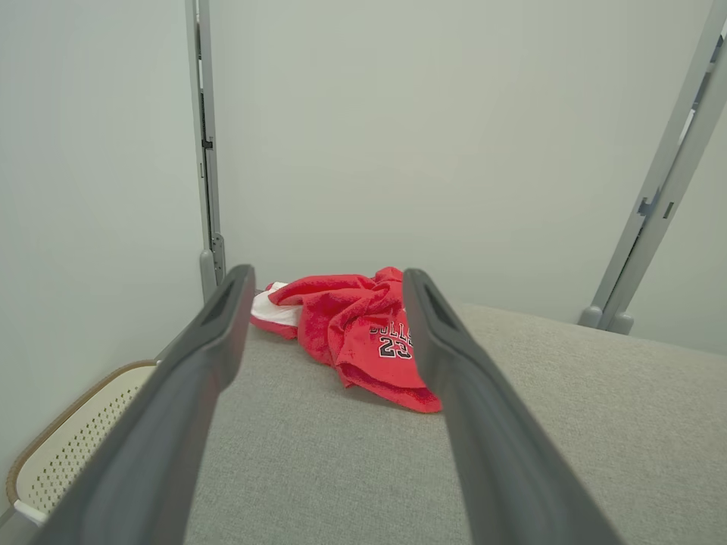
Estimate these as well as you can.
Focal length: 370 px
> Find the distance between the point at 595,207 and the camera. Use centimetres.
Estimated at 82.0 cm.
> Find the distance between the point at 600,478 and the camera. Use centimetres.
Estimated at 34.6 cm.
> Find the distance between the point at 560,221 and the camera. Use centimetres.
Estimated at 84.4 cm.
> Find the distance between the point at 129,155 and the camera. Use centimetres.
Estimated at 60.2 cm.
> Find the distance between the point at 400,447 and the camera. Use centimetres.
Estimated at 34.6 cm.
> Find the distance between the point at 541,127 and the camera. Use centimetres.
Estimated at 77.3 cm.
